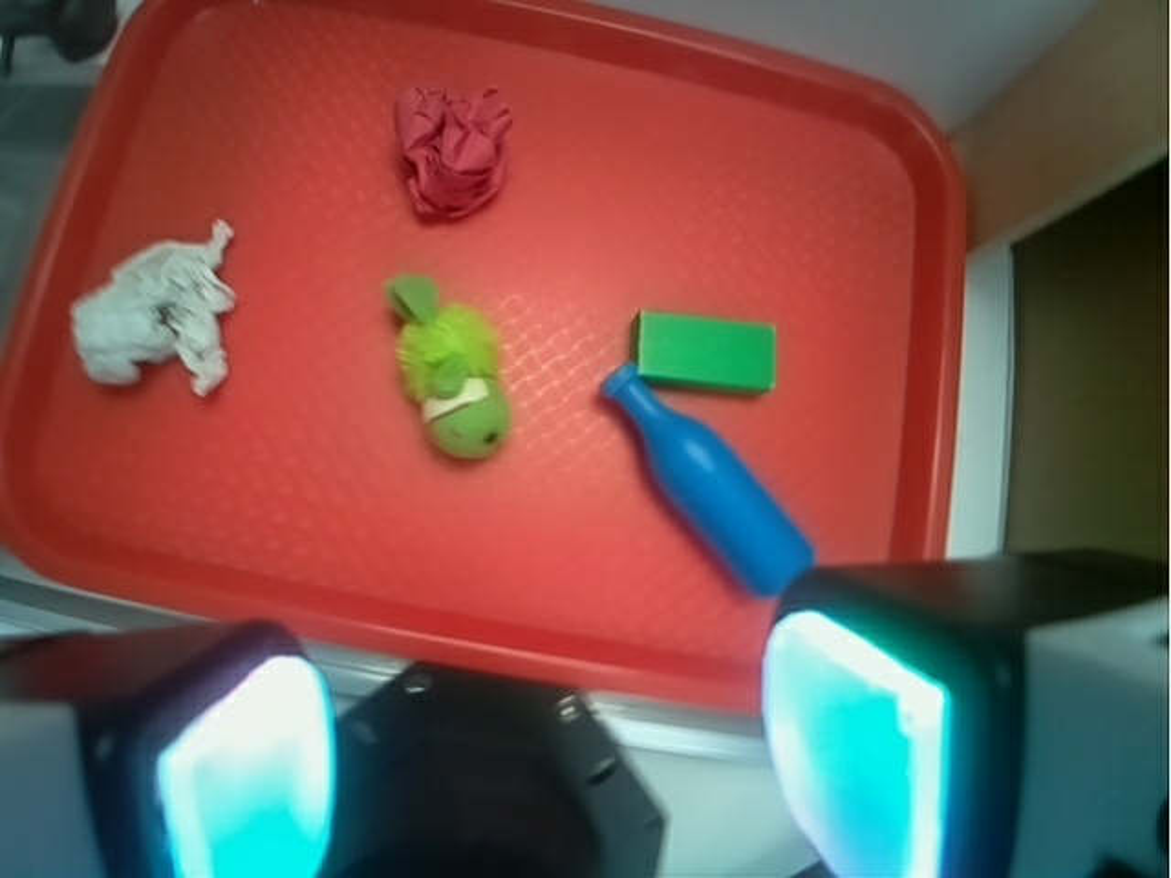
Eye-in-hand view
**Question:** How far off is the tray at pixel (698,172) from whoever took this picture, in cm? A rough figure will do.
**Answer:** approximately 28 centimetres

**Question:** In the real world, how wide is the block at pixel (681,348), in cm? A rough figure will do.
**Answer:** approximately 3 centimetres

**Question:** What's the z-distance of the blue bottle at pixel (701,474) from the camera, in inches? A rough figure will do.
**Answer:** approximately 9 inches

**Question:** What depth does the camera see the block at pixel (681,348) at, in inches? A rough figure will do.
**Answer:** approximately 10 inches

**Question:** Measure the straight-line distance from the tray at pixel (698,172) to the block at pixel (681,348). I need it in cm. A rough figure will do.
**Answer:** approximately 9 centimetres

